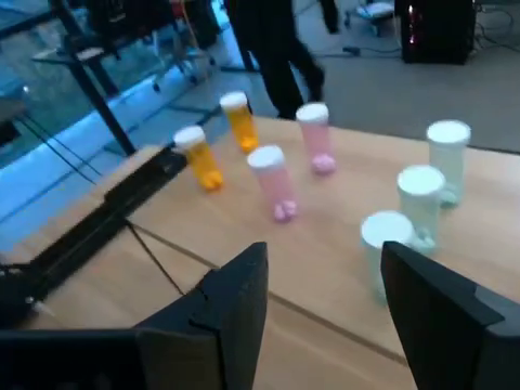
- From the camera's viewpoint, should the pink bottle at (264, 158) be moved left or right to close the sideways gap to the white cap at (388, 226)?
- right
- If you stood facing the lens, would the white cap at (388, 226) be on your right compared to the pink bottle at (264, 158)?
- no
